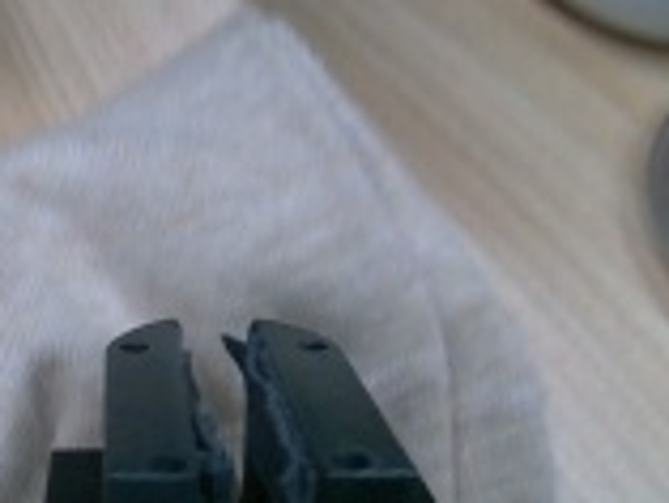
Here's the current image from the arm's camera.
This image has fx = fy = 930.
[request] Where in the image do you see a small beige folded cloth, and how far from the camera (in inches)?
[reply] [129, 279], 4.0 in
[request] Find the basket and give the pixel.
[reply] No basket in view, so I can't say.
